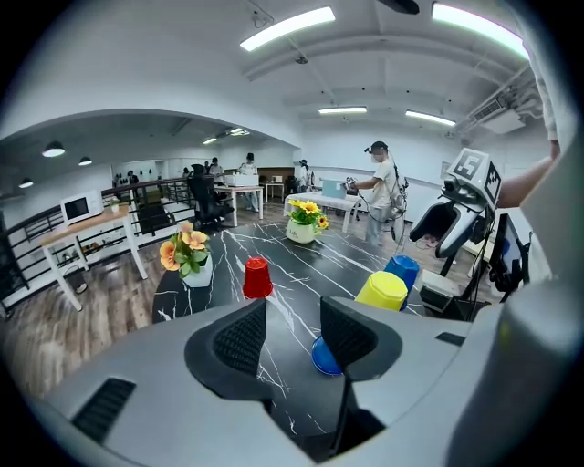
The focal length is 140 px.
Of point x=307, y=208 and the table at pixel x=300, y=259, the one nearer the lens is the table at pixel x=300, y=259.
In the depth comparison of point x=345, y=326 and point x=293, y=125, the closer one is point x=345, y=326.
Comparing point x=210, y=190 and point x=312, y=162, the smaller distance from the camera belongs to point x=210, y=190.
